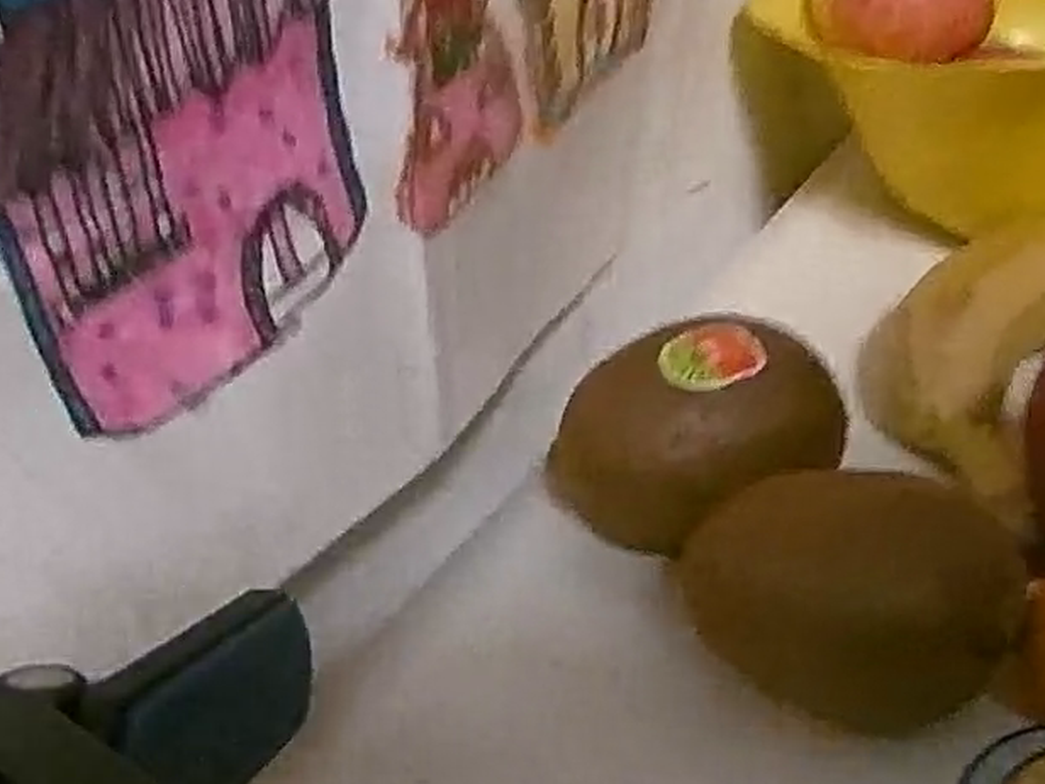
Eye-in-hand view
1. Which way should the kiwi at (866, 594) slide to get farther from the centre of the photo, right or left? Return JSON.
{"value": "right"}
2. With sorted(objs, key=lambda o: o.x), would the kiwi appear after or before a detection at the image's centre column? Return JSON.
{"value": "after"}
